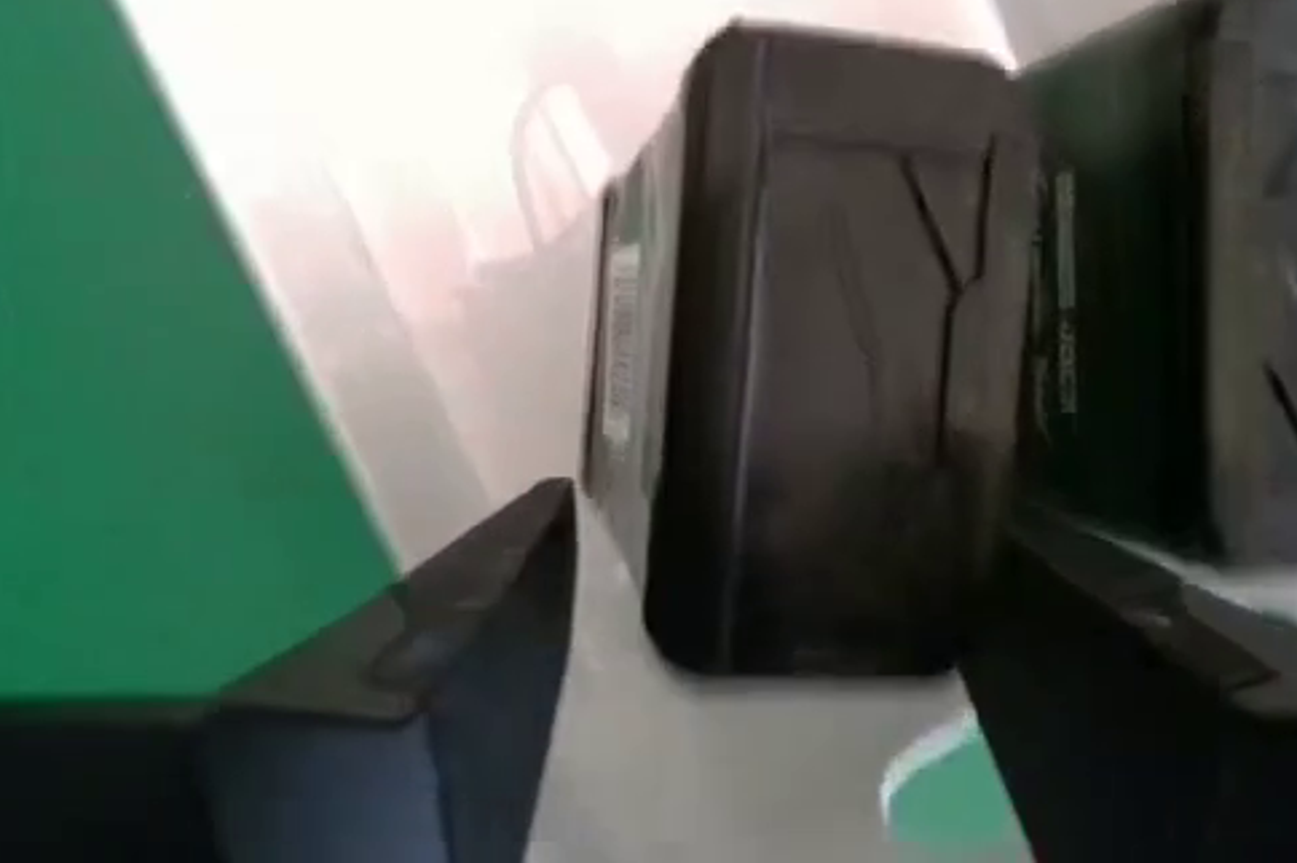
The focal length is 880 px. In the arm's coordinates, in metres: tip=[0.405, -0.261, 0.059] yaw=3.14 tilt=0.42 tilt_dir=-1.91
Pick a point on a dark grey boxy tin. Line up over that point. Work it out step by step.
Dark grey boxy tin: at (824, 341)
Going straight down, the gripper lands at: (748, 531)
Offset right in the image ≈ -0.003 m
Offset up in the image ≈ 0.021 m
Image right, in the arm's axes = (cos(yaw), sin(yaw)) = (cos(3.14), sin(3.14)) = (-1.000, 0.002)
Image up, in the arm's axes = (-sin(yaw), cos(yaw)) = (-0.002, -1.000)
Move = offset right · image right + offset up · image up = -0.003 · (-1.000, 0.002) + 0.021 · (-0.002, -1.000) = (0.003, -0.021) m
Target = tip + move = (0.405, -0.261) + (0.003, -0.021) = (0.408, -0.282) m
Distance to move = √(0.003² + (-0.021)²) = 0.021 m
Lined up already (within 0.02 m)? 0.021 ≥ 0.02, so no
